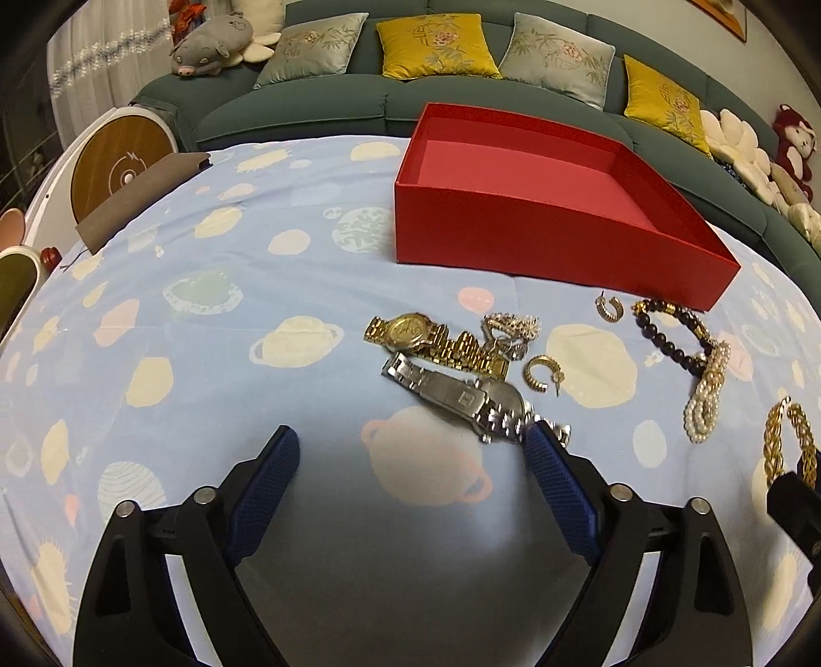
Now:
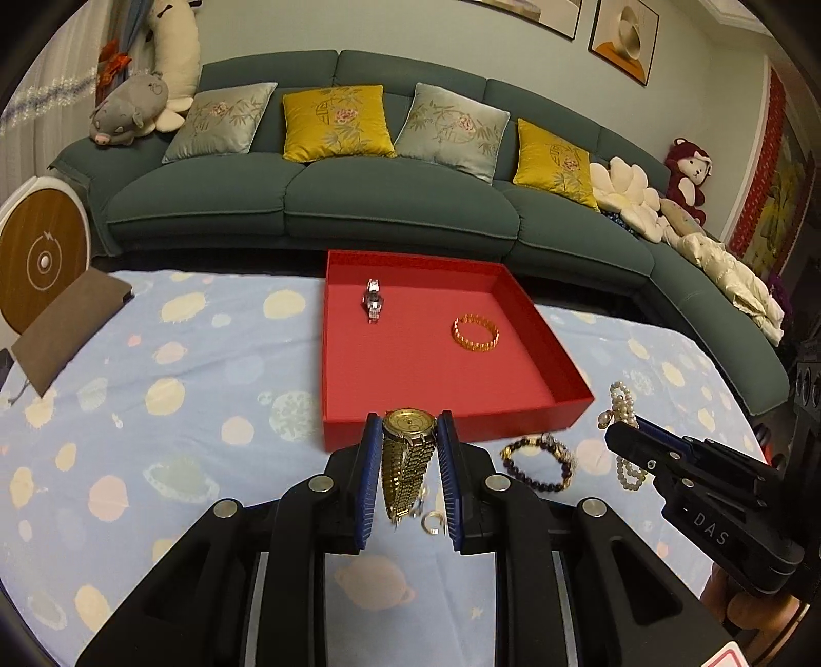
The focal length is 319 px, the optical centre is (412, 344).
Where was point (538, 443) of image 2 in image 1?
[676, 312]
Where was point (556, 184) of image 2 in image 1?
[669, 123]
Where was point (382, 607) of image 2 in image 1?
[427, 502]
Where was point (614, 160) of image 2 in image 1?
[724, 112]
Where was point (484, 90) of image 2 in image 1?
[586, 24]
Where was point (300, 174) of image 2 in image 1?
[401, 85]
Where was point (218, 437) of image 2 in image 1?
[265, 248]
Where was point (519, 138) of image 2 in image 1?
[626, 73]
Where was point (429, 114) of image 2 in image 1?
[532, 40]
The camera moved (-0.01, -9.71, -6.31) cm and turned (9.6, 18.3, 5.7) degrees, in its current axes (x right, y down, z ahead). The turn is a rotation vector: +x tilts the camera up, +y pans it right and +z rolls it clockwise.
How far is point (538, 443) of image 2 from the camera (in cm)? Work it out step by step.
Same point in image 1: (676, 312)
Lens distortion: too large to triangulate
Depth ≈ 27.1 cm
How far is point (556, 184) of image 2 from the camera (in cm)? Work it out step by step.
Same point in image 1: (669, 123)
Lens distortion: too large to triangulate
Depth ≈ 111.1 cm
